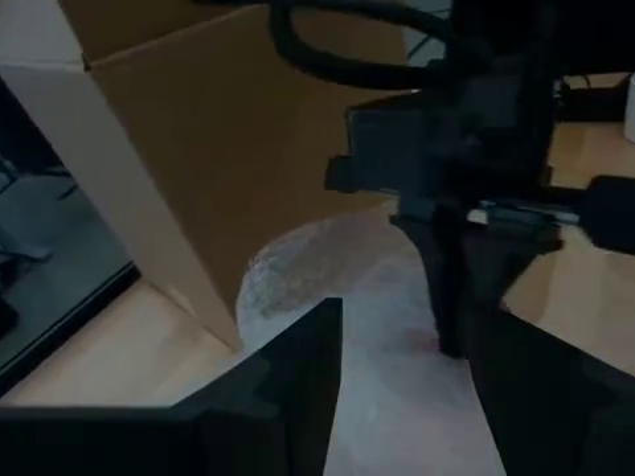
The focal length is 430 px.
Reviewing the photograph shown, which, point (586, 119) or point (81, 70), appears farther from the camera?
point (586, 119)

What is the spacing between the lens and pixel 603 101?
0.559 meters

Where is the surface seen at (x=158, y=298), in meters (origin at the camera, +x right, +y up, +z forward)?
(-0.183, -0.070, 0.517)

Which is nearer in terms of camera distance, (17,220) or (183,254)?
(183,254)

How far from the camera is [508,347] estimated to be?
0.249ft

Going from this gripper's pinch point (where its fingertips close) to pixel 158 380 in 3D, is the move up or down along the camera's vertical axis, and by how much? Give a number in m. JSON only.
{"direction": "down", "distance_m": 0.112}

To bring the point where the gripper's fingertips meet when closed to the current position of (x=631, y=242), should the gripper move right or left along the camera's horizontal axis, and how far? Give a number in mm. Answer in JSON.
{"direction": "right", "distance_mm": 94}

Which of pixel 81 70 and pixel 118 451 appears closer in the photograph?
pixel 118 451

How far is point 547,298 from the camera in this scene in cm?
35.8

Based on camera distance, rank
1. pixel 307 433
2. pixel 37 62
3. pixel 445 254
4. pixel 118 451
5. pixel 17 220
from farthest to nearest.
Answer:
pixel 17 220 → pixel 37 62 → pixel 445 254 → pixel 307 433 → pixel 118 451

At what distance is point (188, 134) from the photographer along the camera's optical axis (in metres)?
0.276

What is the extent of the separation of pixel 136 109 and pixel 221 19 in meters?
0.075

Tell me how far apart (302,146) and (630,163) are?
41.0cm

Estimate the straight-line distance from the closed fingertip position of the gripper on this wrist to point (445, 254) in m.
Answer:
0.117

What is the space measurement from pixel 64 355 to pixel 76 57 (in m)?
0.350

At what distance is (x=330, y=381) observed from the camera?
8.6 cm

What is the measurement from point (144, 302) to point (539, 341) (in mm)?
504

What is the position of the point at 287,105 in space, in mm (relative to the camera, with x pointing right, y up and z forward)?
(-21, 97, 317)

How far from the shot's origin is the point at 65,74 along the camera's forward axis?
26.5cm

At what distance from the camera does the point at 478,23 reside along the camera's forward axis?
188 millimetres

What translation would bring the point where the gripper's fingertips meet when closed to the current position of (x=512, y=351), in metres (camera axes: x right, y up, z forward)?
(0.014, 0.000, -0.034)

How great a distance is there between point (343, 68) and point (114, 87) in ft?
0.428

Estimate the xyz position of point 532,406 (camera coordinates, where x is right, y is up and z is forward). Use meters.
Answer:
(0.036, -0.028, 0.068)

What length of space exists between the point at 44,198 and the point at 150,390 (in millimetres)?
2950

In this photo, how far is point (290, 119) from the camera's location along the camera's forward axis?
322 mm

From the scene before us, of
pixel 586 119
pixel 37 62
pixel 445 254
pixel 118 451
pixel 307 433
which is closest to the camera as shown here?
pixel 118 451

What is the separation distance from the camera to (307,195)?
14.11 inches
